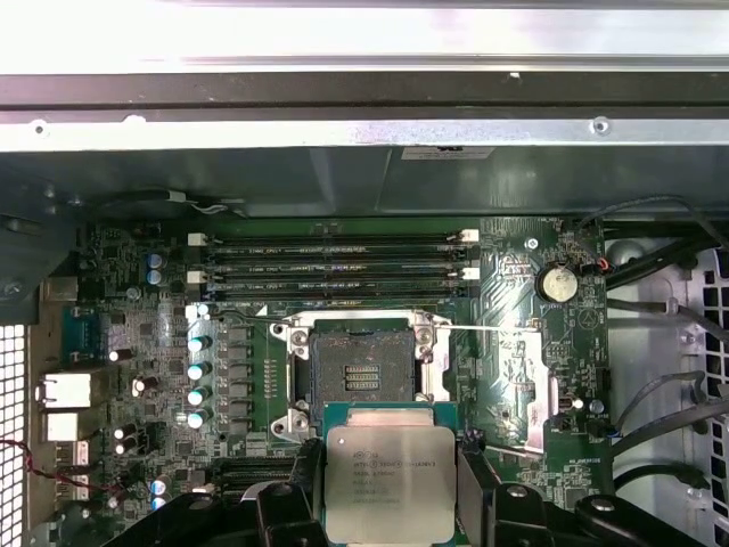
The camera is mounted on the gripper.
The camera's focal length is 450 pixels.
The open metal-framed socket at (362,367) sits 10 in from the camera.
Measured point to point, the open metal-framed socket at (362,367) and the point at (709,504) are 9 in apart.
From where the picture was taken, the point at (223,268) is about 10 in away.
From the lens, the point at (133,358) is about 10 in away.
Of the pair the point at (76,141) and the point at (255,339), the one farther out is the point at (255,339).
